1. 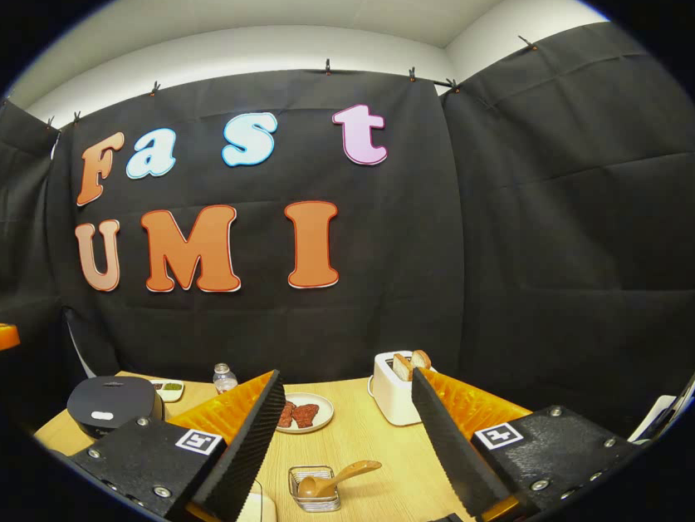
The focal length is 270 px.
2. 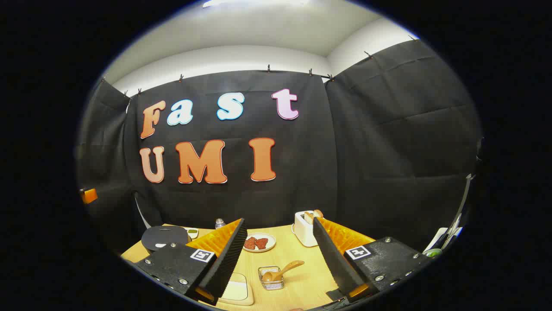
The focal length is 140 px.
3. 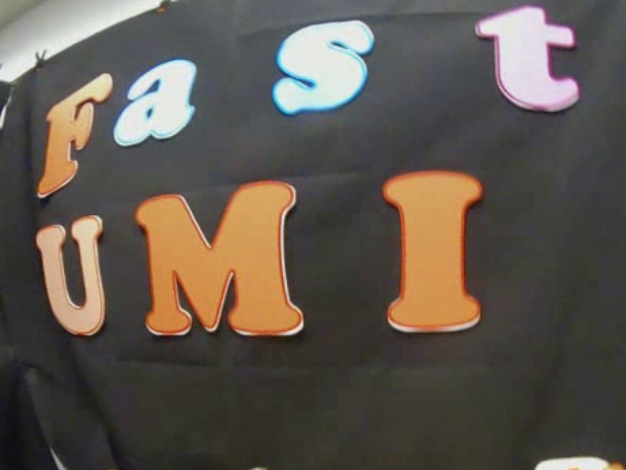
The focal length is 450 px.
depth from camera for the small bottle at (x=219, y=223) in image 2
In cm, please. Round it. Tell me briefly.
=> 62 cm from the camera.
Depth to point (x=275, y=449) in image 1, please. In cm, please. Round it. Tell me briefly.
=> Looks like 46 cm.
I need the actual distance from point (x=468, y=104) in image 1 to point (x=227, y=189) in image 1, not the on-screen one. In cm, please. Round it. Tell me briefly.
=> Approximately 106 cm.
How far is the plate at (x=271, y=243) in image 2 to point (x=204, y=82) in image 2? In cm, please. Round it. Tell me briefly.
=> 134 cm
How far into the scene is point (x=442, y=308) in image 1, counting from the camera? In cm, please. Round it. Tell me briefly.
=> That's 96 cm.
